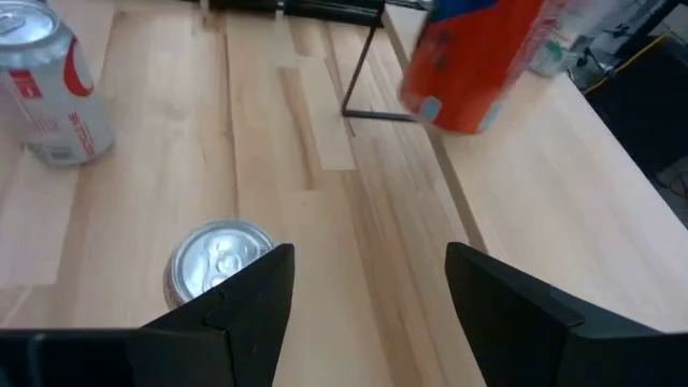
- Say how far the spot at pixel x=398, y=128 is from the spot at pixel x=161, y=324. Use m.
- About 0.436 m
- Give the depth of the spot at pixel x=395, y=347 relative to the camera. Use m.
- About 0.305 m
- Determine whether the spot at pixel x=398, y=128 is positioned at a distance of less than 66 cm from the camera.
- Yes
